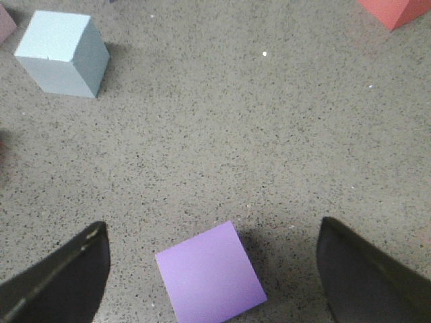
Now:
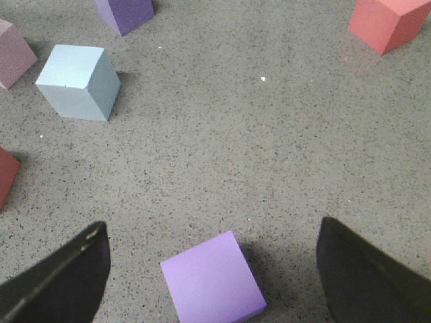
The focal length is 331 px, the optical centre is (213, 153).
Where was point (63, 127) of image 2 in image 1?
[47, 104]
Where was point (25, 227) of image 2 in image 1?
[9, 211]
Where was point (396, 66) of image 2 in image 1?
[405, 44]
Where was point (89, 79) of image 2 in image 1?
[74, 50]
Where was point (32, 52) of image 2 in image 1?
[11, 19]
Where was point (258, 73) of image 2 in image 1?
[260, 48]
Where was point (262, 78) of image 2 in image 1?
[264, 53]
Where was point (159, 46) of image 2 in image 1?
[152, 15]
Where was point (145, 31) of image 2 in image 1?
out of view
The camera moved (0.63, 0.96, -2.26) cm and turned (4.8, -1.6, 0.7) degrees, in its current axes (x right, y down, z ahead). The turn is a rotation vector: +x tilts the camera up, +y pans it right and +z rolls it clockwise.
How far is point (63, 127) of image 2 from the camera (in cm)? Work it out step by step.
Same point in image 1: (47, 104)
Lens distortion: small
Corrected for the turn = (47, 104) rotated by (-4.8, 1.6, -0.7) degrees = (59, 134)
Parallax in y = 134 - 127 = 7 px, too small to triangulate
Depth by eye ≈ 39.9 cm
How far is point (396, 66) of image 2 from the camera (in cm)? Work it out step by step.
Same point in image 1: (405, 44)
Lens distortion: small
Corrected for the turn = (405, 44) rotated by (-4.8, 1.6, -0.7) degrees = (412, 70)
Parallax in x = 412 - 396 = 16 px
Pixels from centre = 412 - 213 = 199 px
Depth = (focal length · move right - pixels from centre · move ahead) / parallax = (331 · 0.63 - 199 · (-2.26)) / 16 = (208.53 - (-449.74)) / 16 = 658.27 / 16 = 41.1 cm
